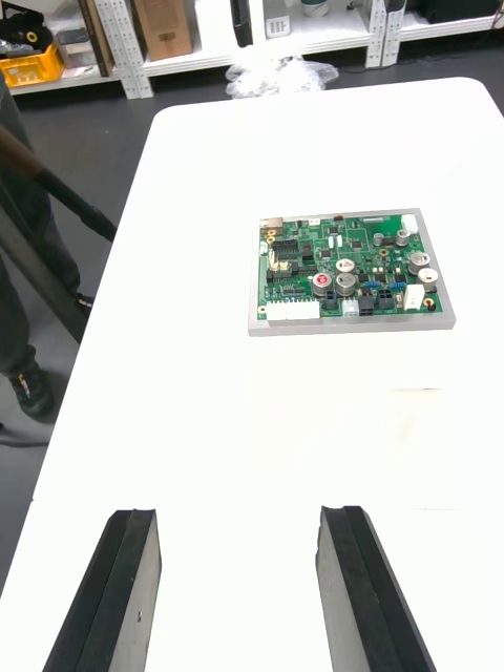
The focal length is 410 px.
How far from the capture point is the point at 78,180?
6.628 feet

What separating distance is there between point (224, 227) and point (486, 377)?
0.461m

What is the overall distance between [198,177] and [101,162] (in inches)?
60.99

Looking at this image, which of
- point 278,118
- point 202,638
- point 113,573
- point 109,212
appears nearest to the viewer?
point 113,573

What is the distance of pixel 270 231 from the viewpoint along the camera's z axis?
18.93 inches

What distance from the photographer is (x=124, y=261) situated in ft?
2.267

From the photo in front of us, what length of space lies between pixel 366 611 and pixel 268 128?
0.940 m

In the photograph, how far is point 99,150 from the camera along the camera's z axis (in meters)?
2.153

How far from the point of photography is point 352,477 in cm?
45.8

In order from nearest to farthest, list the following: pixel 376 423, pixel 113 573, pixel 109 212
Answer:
pixel 113 573 → pixel 376 423 → pixel 109 212

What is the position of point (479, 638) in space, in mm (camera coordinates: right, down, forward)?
(207, 273, 365)

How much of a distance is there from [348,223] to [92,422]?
1.322ft

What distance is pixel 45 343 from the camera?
1.607m

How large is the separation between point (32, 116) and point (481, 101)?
8.396 ft

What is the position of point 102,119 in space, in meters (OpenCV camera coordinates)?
(-0.841, -1.242, 2.352)

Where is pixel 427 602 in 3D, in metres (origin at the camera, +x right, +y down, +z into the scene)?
(0.169, 0.253, 0.384)

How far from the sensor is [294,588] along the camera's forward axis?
0.403 metres

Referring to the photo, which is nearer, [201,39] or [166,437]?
[166,437]

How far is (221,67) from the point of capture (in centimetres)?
251.7

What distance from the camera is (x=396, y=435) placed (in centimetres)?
47.9

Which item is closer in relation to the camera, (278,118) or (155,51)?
(278,118)

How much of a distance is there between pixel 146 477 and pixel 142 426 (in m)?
0.065

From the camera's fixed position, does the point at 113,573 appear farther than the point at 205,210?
No
